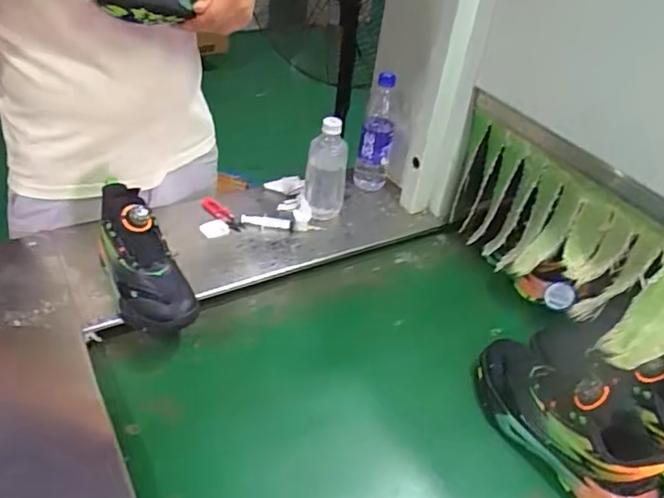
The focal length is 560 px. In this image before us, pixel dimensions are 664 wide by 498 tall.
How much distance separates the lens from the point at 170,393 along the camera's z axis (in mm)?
721

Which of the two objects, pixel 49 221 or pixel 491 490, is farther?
pixel 49 221

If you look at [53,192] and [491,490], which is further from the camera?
[53,192]

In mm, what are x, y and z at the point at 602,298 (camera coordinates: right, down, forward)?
(369, 68, 763)

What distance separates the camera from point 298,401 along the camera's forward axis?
712mm

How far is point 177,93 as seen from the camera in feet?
2.835

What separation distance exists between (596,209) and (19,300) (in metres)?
0.822

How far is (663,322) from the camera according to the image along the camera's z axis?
0.684 metres

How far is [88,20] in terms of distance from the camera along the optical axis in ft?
2.434

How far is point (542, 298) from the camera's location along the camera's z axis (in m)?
0.894

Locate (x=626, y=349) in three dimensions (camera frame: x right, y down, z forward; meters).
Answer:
(0.366, 0.125, 0.694)

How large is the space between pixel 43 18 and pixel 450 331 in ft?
2.338

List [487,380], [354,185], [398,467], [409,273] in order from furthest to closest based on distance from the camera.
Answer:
[354,185], [409,273], [487,380], [398,467]

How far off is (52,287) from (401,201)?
597 millimetres

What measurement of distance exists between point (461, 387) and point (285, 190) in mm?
462

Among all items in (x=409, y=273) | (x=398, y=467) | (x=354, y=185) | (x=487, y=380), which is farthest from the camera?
(x=354, y=185)

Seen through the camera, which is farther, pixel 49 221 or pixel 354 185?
pixel 354 185

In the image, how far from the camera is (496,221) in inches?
36.12

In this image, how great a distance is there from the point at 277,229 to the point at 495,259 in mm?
367

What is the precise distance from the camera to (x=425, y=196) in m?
1.014

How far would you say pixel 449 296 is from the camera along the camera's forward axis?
895 mm

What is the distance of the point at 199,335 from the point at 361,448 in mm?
277

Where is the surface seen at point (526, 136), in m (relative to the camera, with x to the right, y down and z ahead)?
(0.280, -0.162, 0.805)
